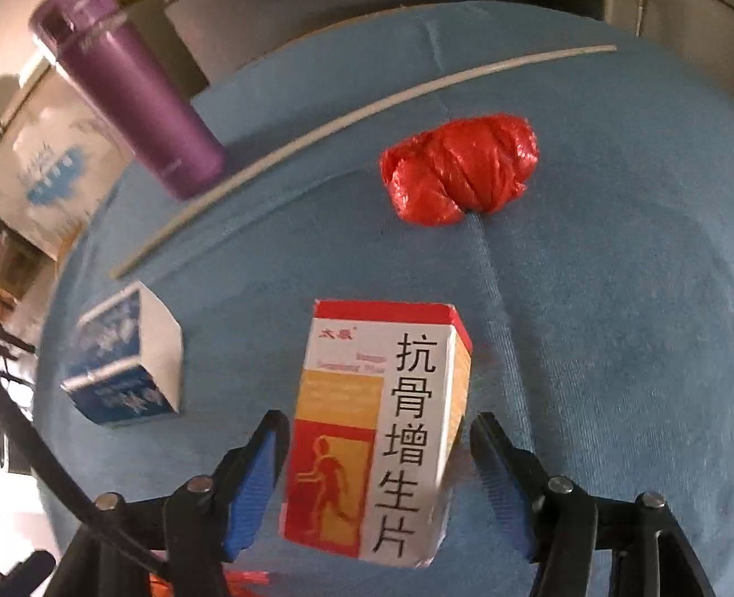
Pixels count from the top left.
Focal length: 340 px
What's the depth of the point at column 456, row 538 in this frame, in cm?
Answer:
10.6 centimetres
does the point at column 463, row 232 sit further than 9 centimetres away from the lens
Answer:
yes
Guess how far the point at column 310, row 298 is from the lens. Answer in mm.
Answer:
173 millimetres
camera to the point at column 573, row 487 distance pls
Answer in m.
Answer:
0.065 metres
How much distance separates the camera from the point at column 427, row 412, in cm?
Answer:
9.5 centimetres
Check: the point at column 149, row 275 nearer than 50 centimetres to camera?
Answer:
yes
